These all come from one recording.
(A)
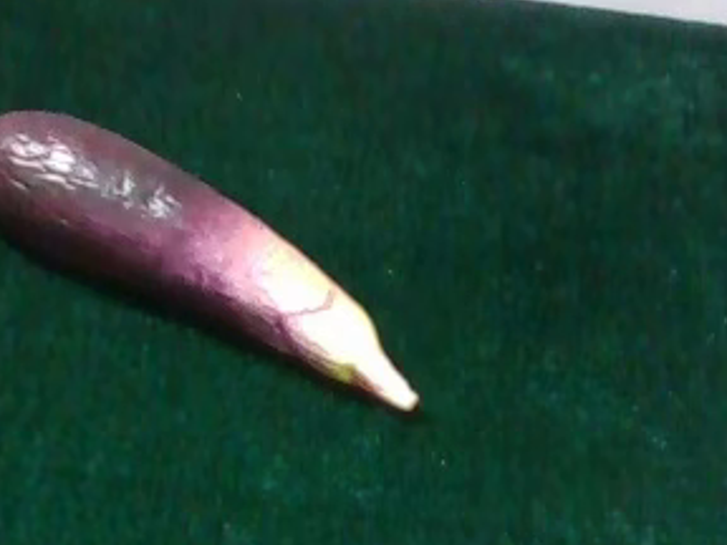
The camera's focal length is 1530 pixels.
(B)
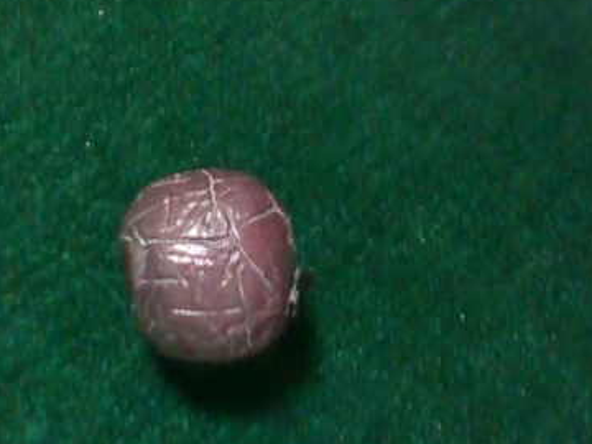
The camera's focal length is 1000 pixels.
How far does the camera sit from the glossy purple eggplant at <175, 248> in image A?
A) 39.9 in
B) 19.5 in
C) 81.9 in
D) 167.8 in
B)
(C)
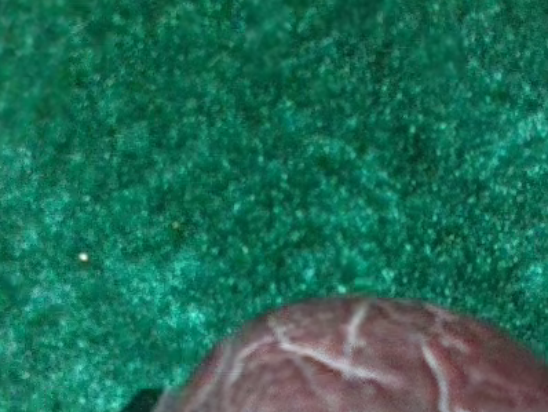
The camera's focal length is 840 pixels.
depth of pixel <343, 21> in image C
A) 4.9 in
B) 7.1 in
A)
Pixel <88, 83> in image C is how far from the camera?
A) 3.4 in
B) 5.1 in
B)
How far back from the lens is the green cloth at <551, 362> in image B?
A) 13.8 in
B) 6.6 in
A)
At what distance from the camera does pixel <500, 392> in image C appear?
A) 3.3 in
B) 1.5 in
A)
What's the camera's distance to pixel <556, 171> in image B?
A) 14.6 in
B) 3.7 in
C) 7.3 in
A)
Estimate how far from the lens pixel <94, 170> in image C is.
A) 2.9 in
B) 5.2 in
B)
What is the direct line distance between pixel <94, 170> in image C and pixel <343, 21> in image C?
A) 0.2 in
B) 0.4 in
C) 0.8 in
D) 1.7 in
D)
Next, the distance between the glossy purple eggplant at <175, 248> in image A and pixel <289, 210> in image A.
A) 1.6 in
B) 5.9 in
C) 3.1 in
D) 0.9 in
C)
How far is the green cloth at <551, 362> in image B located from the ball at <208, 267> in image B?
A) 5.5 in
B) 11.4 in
A)
